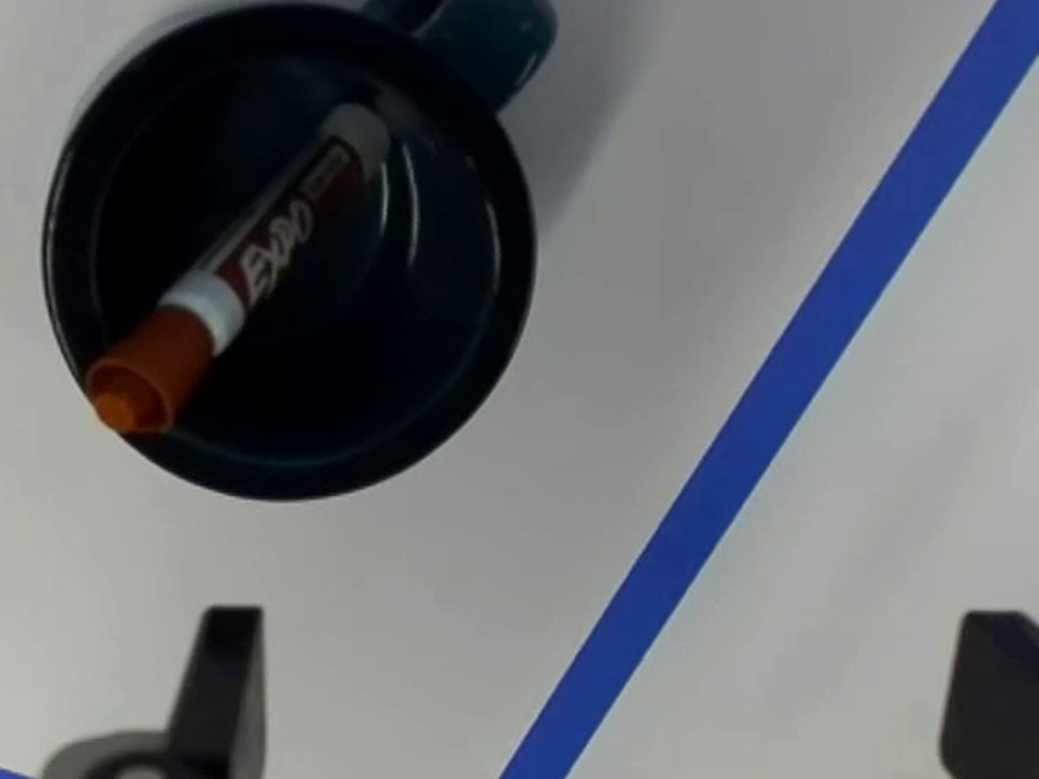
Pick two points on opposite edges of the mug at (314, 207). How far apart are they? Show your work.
Actual size ≈ 10.1 cm
Opposite edges: (249, 7), (400, 470)
Size in pixels = √((400 − 249)² + (470 − 7)²) = 487 px
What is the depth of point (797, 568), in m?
0.435
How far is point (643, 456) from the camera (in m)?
0.403
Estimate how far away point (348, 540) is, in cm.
39.0
